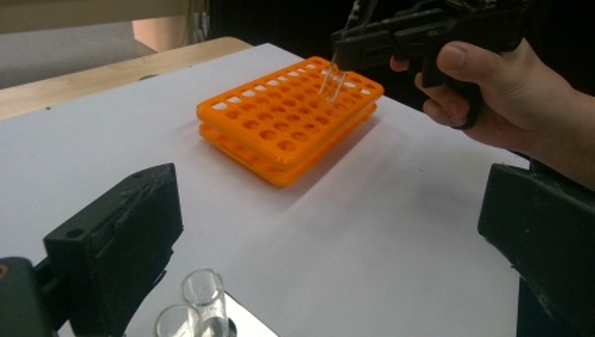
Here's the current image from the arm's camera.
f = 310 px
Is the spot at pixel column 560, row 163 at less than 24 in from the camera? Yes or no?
yes

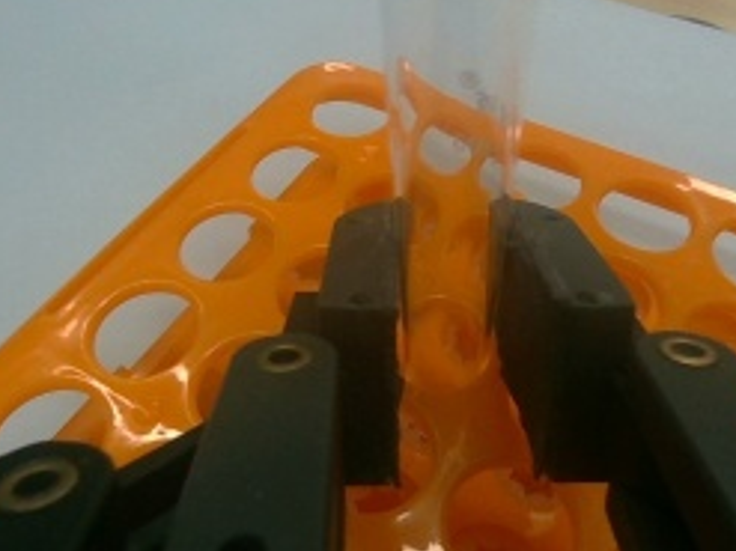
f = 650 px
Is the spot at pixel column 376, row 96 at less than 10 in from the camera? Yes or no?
yes

